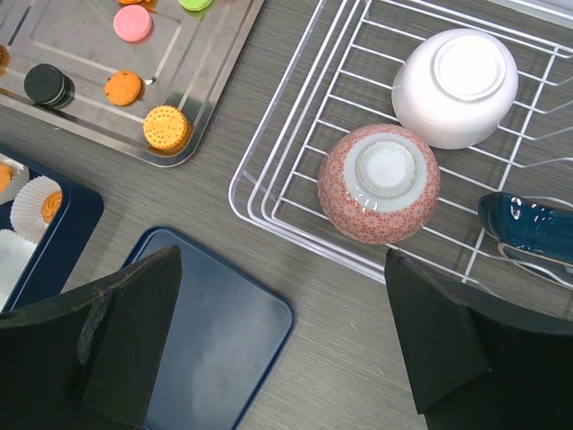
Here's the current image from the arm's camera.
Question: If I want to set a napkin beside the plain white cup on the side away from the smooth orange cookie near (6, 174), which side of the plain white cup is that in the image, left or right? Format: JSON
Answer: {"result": "right"}

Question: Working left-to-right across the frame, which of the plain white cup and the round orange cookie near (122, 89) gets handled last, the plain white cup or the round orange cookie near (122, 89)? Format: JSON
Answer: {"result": "the plain white cup"}

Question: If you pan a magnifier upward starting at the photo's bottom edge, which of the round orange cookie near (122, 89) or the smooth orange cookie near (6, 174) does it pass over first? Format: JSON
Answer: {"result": "the smooth orange cookie"}

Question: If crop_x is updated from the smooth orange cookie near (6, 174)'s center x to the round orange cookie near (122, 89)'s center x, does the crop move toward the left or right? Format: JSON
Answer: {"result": "right"}

